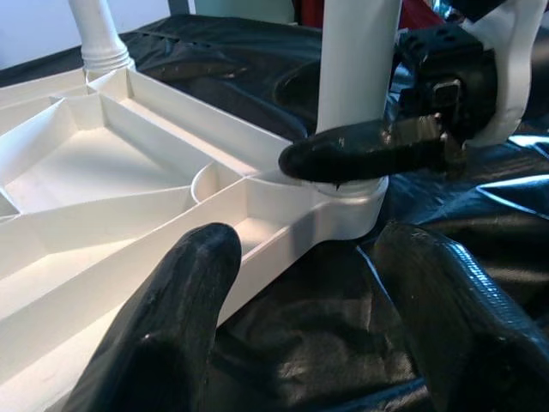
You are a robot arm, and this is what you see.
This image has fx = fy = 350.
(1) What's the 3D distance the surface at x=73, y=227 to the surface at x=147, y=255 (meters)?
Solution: 0.051
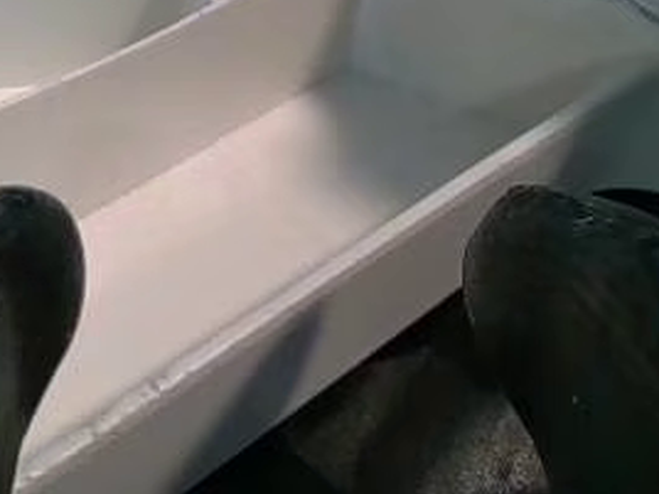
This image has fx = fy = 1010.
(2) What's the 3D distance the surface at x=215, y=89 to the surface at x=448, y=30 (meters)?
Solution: 0.045
